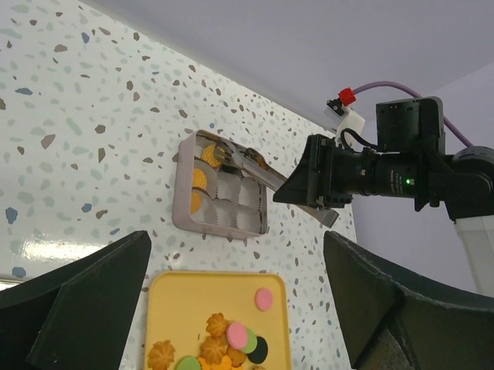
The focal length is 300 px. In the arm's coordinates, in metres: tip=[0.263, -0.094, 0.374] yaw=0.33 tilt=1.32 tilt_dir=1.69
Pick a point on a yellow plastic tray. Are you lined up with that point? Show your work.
Yellow plastic tray: at (184, 298)
Where the gripper would land if lowered straight down: (70, 286)
Offset right in the image ≈ 0.174 m
Offset up in the image ≈ -0.009 m
Image right, in the arm's axes = (cos(yaw), sin(yaw)) = (cos(0.33), sin(0.33)) = (0.946, 0.324)
Image up, in the arm's axes = (-sin(yaw), cos(yaw)) = (-0.324, 0.946)
Move = offset right × image right + offset up × image up = 0.174 × (0.946, 0.324) + (-0.009) × (-0.324, 0.946) = (0.168, 0.048) m
Target = tip + move = (0.263, -0.094) + (0.168, 0.048) = (0.431, -0.046) m
Distance to move = √(0.168² + 0.048²) = 0.175 m
Lined up (within 0.02 m)? 0.175 ≥ 0.02, so no
